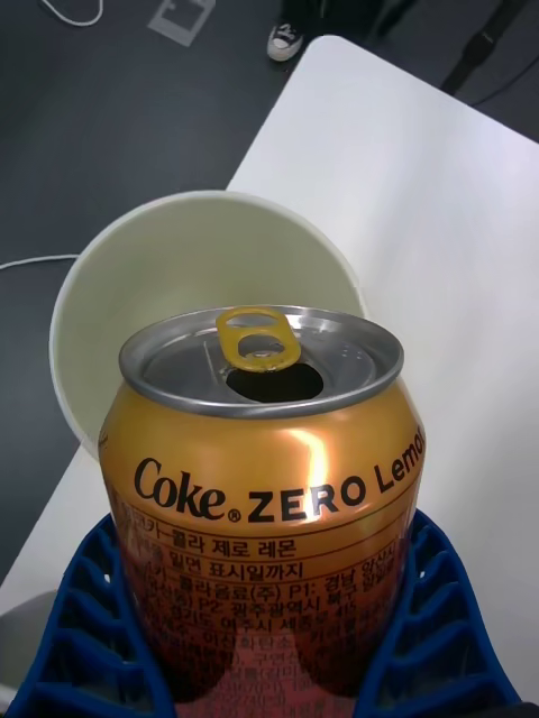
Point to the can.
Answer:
[264, 471]

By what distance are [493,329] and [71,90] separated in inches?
58.32

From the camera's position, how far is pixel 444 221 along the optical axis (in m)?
0.612

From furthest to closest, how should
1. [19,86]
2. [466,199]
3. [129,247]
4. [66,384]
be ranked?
[19,86]
[466,199]
[129,247]
[66,384]

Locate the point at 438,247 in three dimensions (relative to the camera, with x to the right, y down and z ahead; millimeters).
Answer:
(234, -156, 602)

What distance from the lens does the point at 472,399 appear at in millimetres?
564

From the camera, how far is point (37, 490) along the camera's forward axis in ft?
3.722

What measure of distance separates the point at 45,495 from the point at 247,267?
1.046 meters

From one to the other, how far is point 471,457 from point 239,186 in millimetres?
454

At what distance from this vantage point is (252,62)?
4.971 feet

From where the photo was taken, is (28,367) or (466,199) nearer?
(466,199)

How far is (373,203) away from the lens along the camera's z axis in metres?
0.601

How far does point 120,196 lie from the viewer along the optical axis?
1.339 meters

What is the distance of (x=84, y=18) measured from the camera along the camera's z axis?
1.459 meters

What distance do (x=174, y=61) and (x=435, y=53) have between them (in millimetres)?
936

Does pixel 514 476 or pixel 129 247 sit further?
pixel 514 476

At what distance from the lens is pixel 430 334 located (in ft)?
1.884

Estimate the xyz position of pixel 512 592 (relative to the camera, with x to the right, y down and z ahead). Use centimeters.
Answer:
(29.2, 27.7, 52.1)
